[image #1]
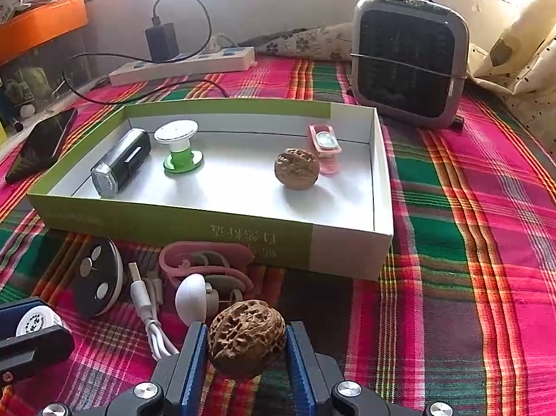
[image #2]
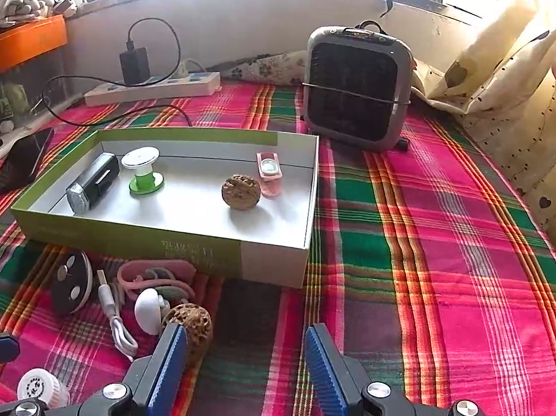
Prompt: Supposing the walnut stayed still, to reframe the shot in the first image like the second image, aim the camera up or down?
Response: down

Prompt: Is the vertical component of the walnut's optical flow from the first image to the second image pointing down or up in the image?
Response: up

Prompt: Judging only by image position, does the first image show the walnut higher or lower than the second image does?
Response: lower

